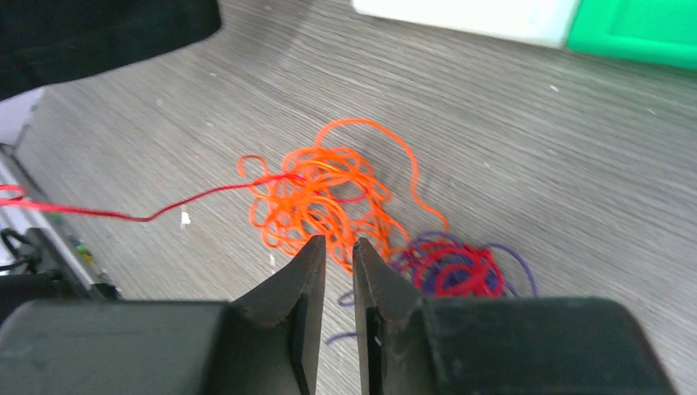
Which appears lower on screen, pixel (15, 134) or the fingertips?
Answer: the fingertips
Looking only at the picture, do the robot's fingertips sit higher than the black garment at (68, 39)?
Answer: no
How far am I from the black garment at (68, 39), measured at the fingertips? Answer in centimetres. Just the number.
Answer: 17.6
